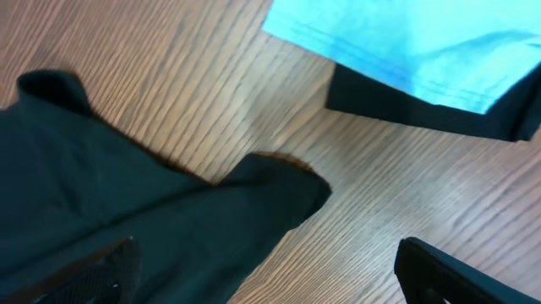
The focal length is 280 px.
Seen from the wrist camera, the light blue shirt located at 406,46 is offset from the fingertips by 101 millimetres right.
Looking through the wrist camera, the vertical separation between the gripper's forward line and the light blue shirt located at 406,46 is 58 millimetres up.
The forward offset of the light blue shirt located at 406,46 from the gripper's fingertips along the gripper's pointing direction is 143 millimetres.
